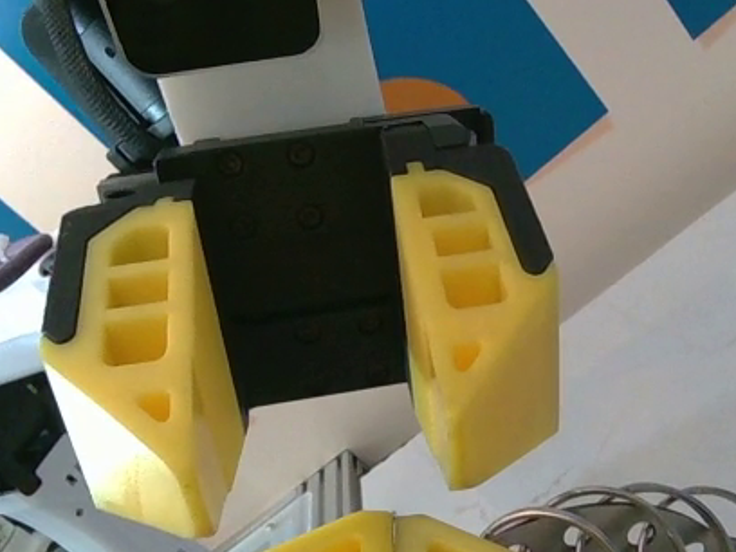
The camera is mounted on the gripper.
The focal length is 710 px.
Is the separation between pixel [293, 311] and the camera under 77 millimeters?
no
Find the distance between pixel [639, 157] and the camera. Report lengths in mm. Digits only.
763
Would you say pixel [4, 231] lies more than 2000 millimeters from where the camera is?
no
I want to know how far pixel [601, 350] is from the camera. Report lengths in mm. Digits only.
681
Pixel [682, 20] closer than pixel [527, 271]?
no
If I'm looking through this camera, how far away is pixel [671, 51], in mm? Digits only.
722
